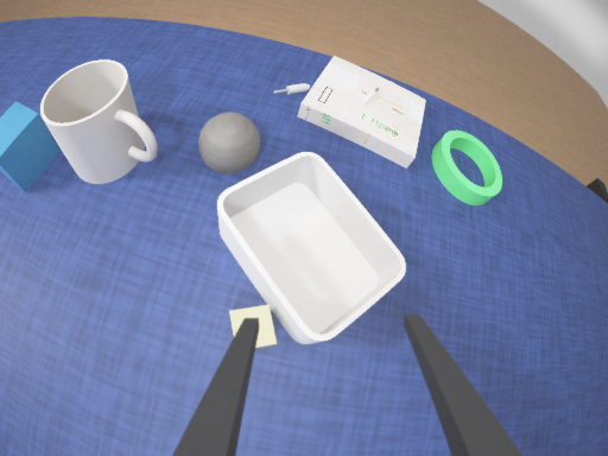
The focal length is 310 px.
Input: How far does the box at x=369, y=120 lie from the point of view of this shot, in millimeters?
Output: Around 328 mm.
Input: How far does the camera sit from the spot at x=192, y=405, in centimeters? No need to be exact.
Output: 20 cm, roughly.
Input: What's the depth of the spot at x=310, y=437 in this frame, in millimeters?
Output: Approximately 207 mm.
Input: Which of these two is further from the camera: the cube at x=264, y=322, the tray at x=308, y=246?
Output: It would be the tray.
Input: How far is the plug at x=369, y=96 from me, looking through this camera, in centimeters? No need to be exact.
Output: 34 cm from the camera.
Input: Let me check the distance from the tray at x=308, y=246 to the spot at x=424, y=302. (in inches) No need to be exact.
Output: It comes to 5 in.
